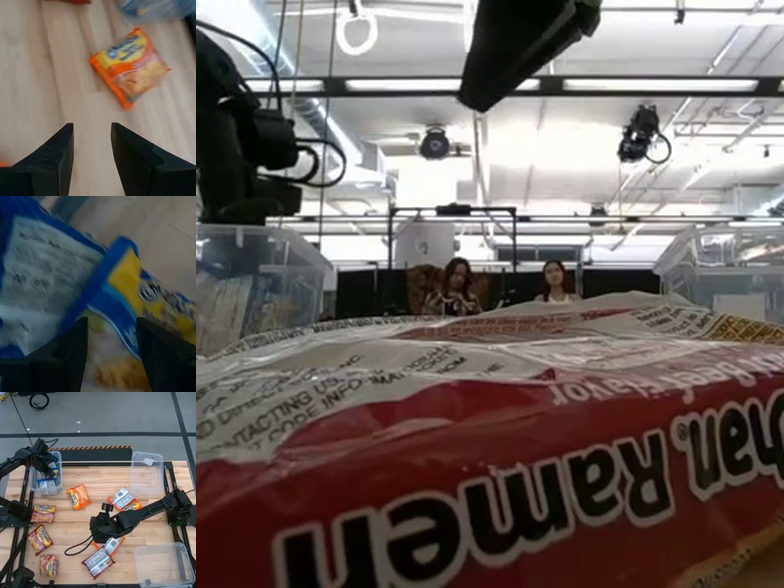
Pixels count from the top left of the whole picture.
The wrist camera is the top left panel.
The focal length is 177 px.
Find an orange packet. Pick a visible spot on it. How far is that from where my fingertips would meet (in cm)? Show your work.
Where the fingertips would meet: at (94, 129), depth ≈ 10.9 cm
Orange packet: at (130, 65), depth ≈ 32.5 cm
Ahead = object depth − fingertip depth = 32.5 − 10.9 = 21.6 cm
Right of the fingertips ≈ 8.8 cm
Down from the fingertips ≈ -8.1 cm
Distance = √(ahead² + right² + down²) = √(21.6² + 8.8² + (-8.1)²) = 24.7 cm
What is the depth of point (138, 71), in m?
0.327
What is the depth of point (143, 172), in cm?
6.7
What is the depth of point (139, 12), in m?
0.387
